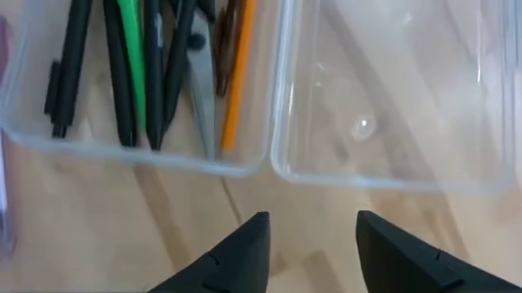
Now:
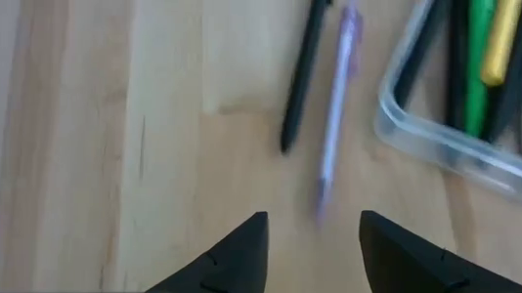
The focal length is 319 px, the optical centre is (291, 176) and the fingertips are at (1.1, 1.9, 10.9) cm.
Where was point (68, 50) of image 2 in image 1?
out of view
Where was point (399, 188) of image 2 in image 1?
[92, 196]
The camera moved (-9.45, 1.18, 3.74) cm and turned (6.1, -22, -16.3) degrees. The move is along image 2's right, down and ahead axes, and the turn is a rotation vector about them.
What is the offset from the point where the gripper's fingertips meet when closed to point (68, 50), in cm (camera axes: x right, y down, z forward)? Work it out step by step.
In image 1: out of view, so can't triangulate
Depth by eye ≈ 18.9 cm
Right of the camera ≈ -13.4 cm
Down from the camera ≈ -7.6 cm
From the fingertips = (right, down, depth) - fingertips = (-13.4, -7.6, 18.9) - (1.1, 1.9, 10.9) = (-14.5, -9.5, 8.0) cm
Between the fingers? no
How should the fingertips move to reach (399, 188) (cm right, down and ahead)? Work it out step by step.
In image 1: (92, 196)
Lens distortion: small
With the camera's turn undone = (92, 196) rotated by (-6.1, 22, 16.3) degrees = (231, 192)
Disparity in x = 231 - 399 = -168 px
Pixels from centre = 231 - 291 = -60 px
Depth = (focal length · move right - pixels from centre · move ahead) / disparity = (319 · (-9.45) - (-60) · 3.74) / (-168) = (-3014.55 - (-224.4)) / (-168) = -2790.15 / (-168) = 16.6 cm
Right of the camera = (x - centre x) · depth / focal length = (399 - 291) · 16.6 / 319 = 5.6 cm
Down from the camera = (y - centre y) · depth / focal length = (188 - 176) · 16.6 / 319 = 0.6 cm
From the fingertips = (right, down, depth) - fingertips = (5.6, 0.6, 16.6) - (1.1, 1.9, 10.9) = (4.5, -1.3, 5.7) cm
Between the fingers? no
